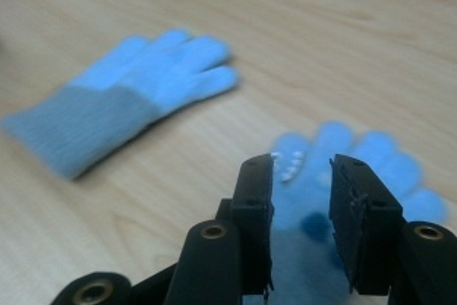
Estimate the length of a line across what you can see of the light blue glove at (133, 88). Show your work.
Physical size: about 12.7 cm
Edge pixels: (28, 149), (219, 40)
Apparent size = sqrt((219 - 28)^2 + (149 - 40)^2) = 220 px
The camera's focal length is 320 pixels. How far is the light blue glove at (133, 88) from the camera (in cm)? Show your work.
Depth = focal length * physical size / apparent size = 320 * 12.7 / 220 = 18.5 cm
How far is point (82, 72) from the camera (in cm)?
21.0
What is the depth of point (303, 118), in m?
0.192
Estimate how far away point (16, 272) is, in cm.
14.7
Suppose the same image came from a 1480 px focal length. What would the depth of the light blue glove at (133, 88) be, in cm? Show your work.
Depth = focal length * physical size / apparent size = 1480 * 12.7 / 220 = 85.4 cm
